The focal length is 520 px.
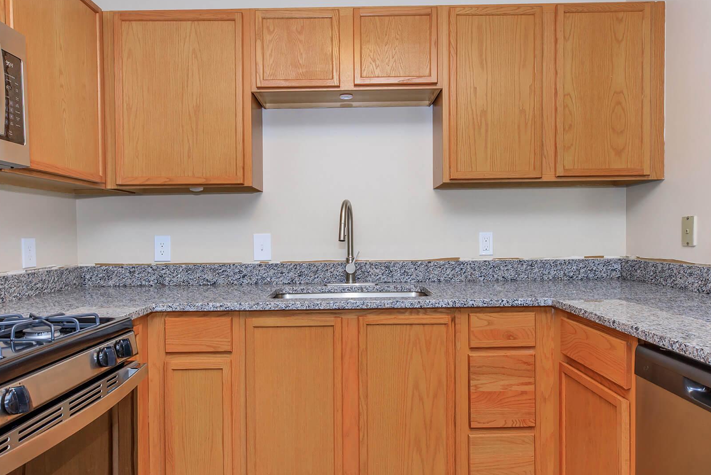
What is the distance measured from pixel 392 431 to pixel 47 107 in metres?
1.62

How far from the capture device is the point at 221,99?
2.15m

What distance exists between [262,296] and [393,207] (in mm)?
793

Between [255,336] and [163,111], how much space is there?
100cm

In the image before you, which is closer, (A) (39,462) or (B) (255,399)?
(A) (39,462)

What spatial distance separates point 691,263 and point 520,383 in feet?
2.60

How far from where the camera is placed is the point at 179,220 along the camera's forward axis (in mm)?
2478

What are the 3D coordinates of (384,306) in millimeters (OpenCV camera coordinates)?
(102, 248, 1871)

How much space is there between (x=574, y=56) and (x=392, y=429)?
1648 millimetres

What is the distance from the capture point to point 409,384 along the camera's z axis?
1.89 m

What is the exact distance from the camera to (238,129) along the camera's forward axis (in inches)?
85.0

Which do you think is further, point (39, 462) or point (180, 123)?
point (180, 123)

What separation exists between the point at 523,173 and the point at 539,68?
0.43m

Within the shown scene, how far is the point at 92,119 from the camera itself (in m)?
2.04

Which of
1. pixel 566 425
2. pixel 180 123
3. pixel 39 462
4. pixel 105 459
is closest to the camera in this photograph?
pixel 39 462

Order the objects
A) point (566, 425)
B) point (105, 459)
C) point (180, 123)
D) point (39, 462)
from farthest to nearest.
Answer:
point (180, 123) > point (566, 425) > point (105, 459) > point (39, 462)

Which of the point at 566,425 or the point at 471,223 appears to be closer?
the point at 566,425

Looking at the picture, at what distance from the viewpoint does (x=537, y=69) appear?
218 cm

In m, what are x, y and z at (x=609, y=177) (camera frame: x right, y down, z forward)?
(1.06, -0.24, 2.21)

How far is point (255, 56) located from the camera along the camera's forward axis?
2151 mm

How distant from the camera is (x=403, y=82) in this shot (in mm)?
2160

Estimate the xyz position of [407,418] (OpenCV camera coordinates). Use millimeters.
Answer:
(188, 658, 1887)

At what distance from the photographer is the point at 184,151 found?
215 cm
